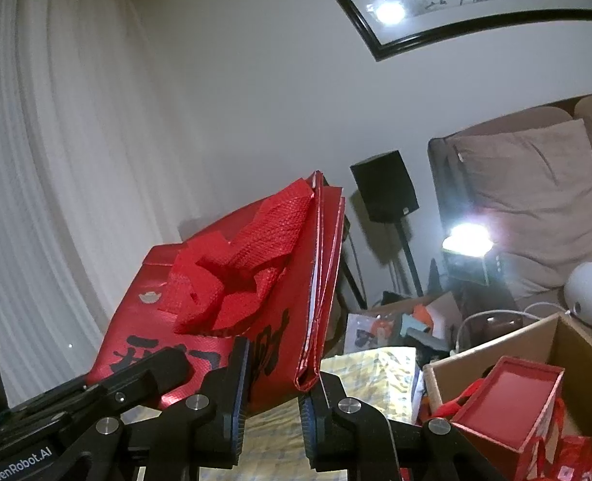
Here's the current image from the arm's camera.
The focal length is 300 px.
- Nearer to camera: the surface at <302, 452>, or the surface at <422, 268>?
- The surface at <302, 452>.
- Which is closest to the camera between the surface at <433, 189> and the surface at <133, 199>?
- The surface at <133, 199>.
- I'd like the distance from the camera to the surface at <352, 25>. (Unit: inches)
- Around 38.8 inches.
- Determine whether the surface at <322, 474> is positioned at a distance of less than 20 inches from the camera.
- Yes.
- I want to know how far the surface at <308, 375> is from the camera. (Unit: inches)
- Around 3.3 inches.
